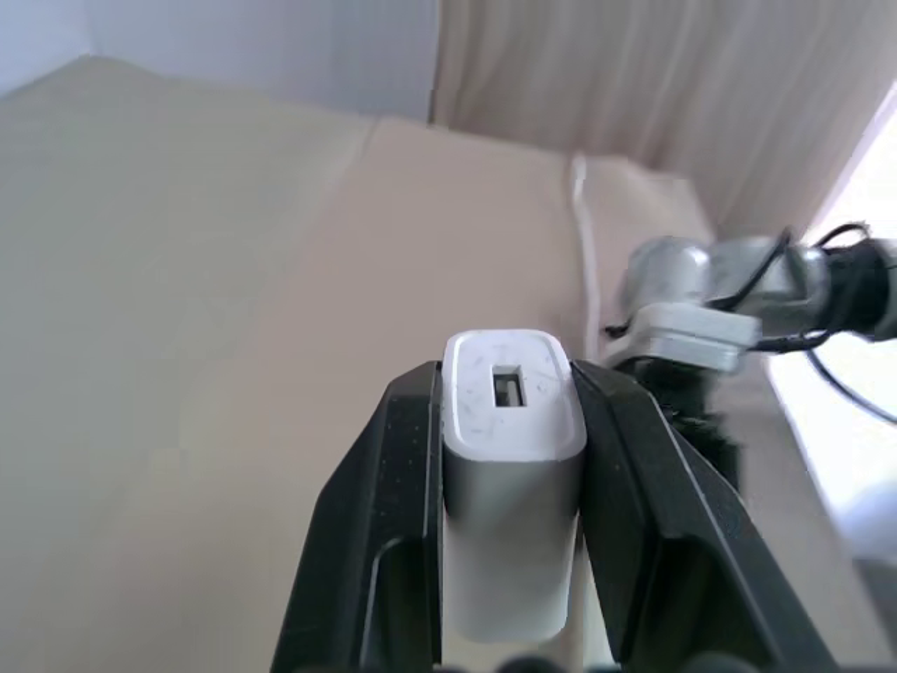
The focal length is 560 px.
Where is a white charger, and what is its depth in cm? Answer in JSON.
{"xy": [512, 414], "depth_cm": 8.3}
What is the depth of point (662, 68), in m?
1.151
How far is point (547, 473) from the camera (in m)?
0.077
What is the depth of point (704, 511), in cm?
6.2
